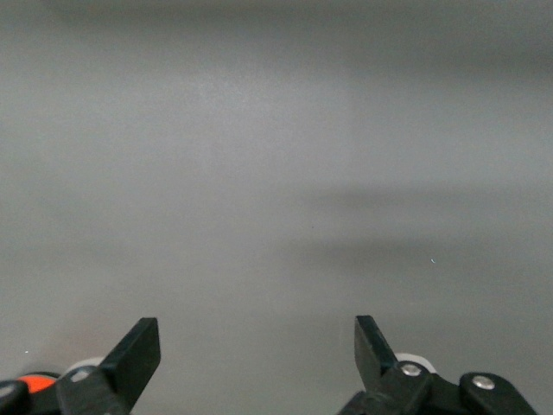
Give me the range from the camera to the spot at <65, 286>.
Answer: Approx. 56.8 centimeters
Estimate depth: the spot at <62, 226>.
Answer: Approx. 54.3 centimeters
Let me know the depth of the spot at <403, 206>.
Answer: Approx. 49.6 centimeters
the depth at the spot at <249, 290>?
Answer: Approx. 54.5 centimeters
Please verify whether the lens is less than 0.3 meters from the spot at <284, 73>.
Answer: Nope
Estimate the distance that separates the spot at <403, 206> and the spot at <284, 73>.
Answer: Approx. 25.7 centimeters
